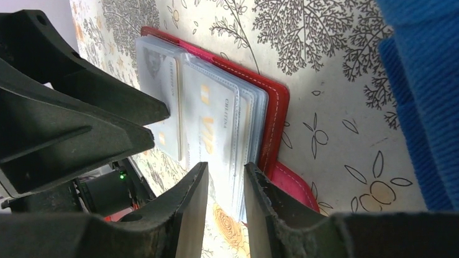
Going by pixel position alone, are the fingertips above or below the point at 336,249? Above
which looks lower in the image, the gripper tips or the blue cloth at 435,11 The gripper tips
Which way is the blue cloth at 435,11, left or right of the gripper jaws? Right
